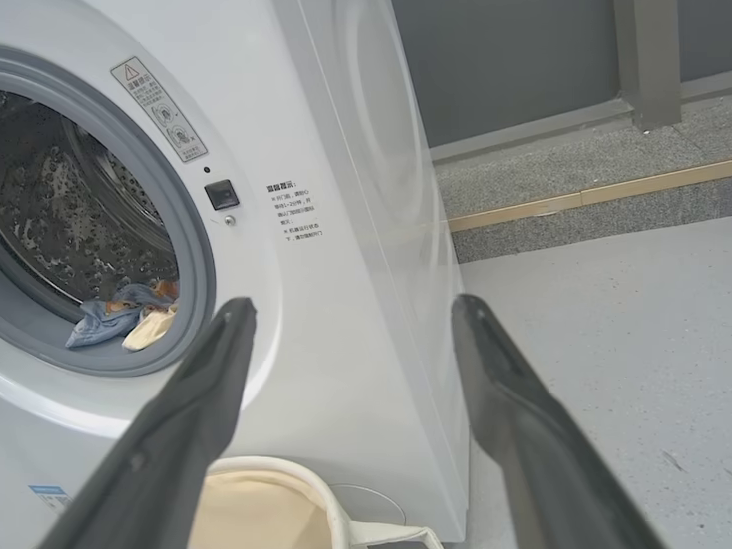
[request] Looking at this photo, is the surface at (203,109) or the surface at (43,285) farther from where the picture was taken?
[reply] surface at (43,285)
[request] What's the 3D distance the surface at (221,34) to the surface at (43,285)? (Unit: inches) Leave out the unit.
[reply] 17.1
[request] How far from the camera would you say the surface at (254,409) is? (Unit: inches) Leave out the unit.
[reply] 19.4
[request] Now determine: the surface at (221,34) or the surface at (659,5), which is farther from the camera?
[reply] surface at (659,5)
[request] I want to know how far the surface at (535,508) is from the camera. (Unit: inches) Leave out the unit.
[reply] 2.8
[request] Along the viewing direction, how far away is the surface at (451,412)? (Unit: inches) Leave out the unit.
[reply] 22.9
